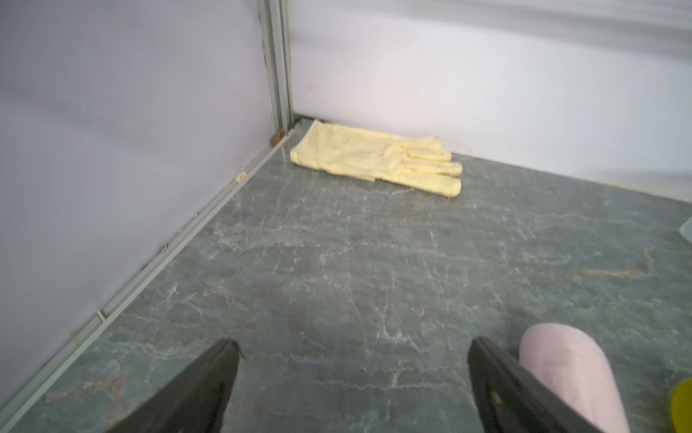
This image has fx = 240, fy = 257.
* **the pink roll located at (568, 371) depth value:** 145 mm
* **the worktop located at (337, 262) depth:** 245 mm
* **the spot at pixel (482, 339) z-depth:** 91 mm
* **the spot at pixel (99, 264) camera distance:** 212 mm
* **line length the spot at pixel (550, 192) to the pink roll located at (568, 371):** 288 mm
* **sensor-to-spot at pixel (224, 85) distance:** 328 mm
